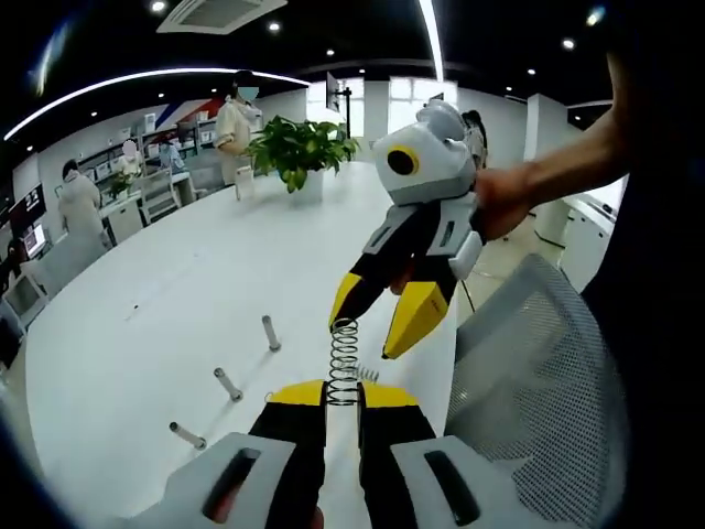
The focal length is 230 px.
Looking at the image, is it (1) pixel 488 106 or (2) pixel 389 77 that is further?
(2) pixel 389 77

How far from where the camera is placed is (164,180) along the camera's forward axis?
203.7 cm

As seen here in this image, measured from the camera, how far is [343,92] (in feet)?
5.40

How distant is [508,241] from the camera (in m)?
2.45

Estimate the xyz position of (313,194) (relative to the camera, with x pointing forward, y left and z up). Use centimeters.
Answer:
(79.7, 12.0, 28.9)

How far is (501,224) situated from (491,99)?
5536mm

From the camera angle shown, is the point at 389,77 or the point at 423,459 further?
the point at 389,77

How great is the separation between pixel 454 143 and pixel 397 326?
143mm

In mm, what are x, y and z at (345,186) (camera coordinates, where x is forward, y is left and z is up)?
(1033, 7, 411)

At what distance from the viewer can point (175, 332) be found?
30.7 centimetres

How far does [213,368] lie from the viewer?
0.26m

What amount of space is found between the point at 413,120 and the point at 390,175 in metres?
5.59

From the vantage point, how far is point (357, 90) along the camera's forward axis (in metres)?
4.40

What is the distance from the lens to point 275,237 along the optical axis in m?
0.59

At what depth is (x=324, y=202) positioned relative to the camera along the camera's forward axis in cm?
83.2

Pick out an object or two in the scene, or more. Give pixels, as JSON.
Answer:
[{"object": "spring", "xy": [344, 357]}]

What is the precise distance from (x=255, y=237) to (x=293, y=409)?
0.58 m
